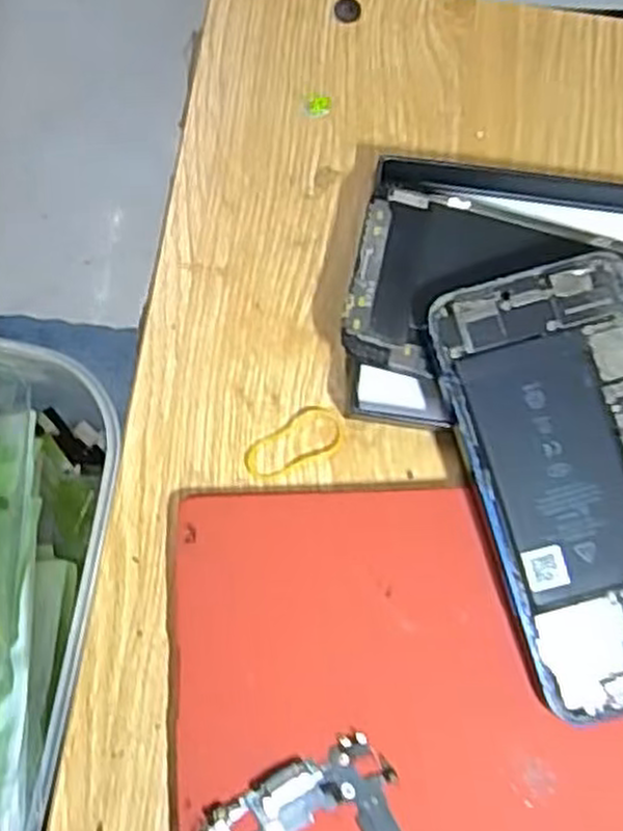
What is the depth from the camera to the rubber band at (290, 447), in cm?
27.6
